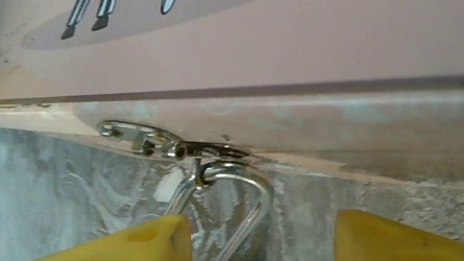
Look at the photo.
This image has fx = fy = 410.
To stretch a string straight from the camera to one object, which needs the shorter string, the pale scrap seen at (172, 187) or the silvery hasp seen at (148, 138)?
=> the silvery hasp
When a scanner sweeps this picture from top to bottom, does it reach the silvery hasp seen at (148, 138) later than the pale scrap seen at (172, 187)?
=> no
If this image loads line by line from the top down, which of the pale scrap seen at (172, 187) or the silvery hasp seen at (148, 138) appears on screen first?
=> the silvery hasp
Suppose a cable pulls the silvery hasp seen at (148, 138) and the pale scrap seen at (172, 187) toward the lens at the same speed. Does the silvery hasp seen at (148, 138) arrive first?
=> yes
